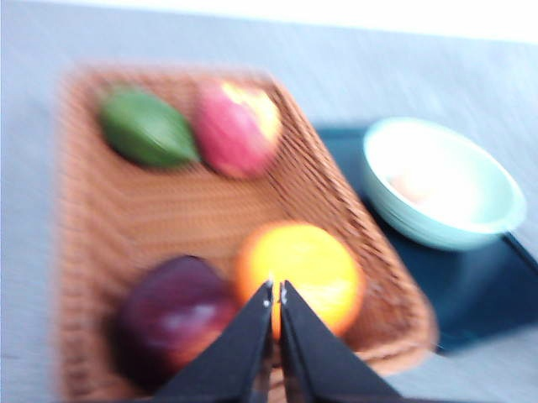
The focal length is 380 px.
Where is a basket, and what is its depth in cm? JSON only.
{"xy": [129, 216], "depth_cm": 29.9}
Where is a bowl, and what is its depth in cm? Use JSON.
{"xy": [434, 185], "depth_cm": 40.7}
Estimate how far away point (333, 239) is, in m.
0.243
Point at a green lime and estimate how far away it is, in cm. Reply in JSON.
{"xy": [146, 130], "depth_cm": 30.5}
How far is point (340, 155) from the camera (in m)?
0.438
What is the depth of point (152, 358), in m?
0.185
